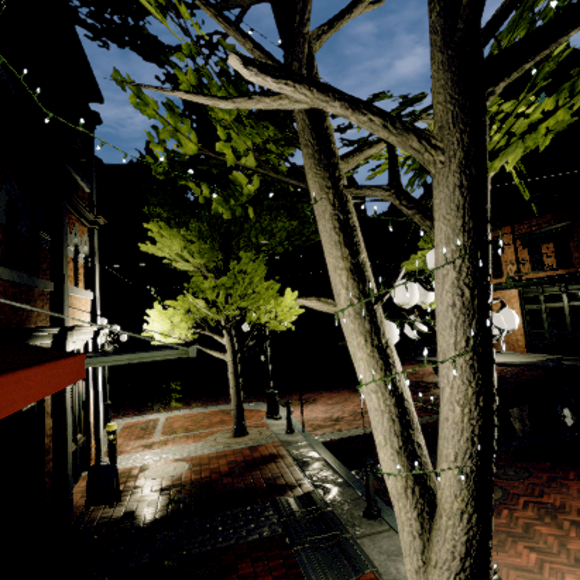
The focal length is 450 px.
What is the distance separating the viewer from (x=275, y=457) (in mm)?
10851

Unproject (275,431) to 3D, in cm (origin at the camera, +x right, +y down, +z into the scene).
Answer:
(-32, 395, 1324)

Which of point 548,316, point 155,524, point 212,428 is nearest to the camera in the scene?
point 155,524

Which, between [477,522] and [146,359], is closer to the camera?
[477,522]

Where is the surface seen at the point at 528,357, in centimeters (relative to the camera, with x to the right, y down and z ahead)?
(1214, 337, 2217)

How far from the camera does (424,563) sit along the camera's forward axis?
9.64 ft

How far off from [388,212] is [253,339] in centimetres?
1636

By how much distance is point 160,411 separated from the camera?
1923 cm

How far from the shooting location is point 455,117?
2.51 meters

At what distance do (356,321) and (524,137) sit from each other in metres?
1.68

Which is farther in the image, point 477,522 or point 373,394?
point 373,394

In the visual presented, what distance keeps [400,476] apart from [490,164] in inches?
85.0

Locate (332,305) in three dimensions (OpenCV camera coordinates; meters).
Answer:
(0.35, 0.11, 3.58)

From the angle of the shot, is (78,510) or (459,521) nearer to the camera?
(459,521)

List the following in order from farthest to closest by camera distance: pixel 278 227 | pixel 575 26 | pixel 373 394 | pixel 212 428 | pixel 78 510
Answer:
pixel 212 428, pixel 278 227, pixel 78 510, pixel 373 394, pixel 575 26

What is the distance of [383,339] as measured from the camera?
3.33m

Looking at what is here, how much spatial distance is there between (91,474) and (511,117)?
30.6ft

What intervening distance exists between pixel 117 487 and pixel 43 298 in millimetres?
3827

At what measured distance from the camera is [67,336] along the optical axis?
8.99 metres

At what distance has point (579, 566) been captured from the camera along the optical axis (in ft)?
18.0

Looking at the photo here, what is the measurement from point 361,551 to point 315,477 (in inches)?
162

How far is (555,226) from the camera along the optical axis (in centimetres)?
2057

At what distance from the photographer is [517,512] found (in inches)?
276
